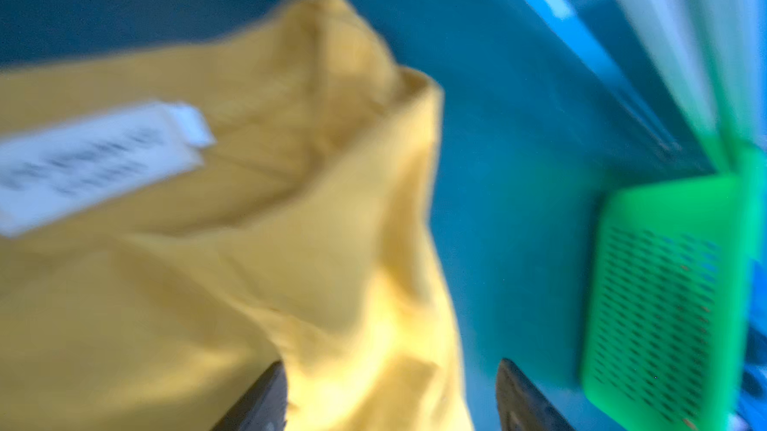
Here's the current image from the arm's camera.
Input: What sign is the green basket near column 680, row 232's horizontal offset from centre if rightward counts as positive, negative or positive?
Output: positive
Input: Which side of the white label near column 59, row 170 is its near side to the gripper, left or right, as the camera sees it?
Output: right
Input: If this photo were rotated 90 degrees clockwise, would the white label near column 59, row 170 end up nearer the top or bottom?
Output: top
